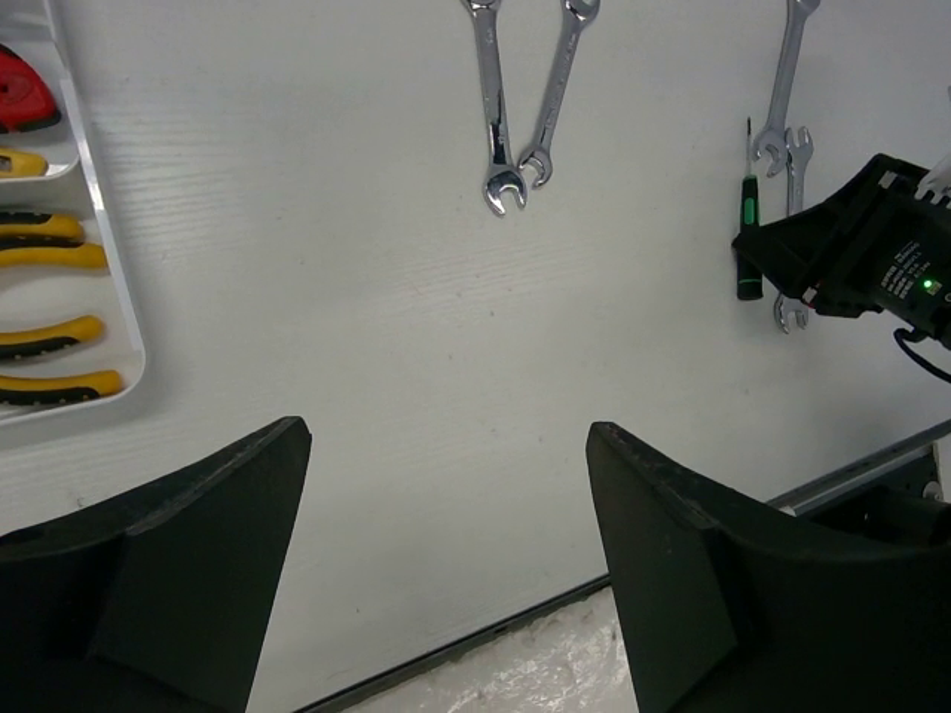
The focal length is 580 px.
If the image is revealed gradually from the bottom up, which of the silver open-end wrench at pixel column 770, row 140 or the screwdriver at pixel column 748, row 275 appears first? The screwdriver
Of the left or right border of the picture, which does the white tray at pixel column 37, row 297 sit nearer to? Left
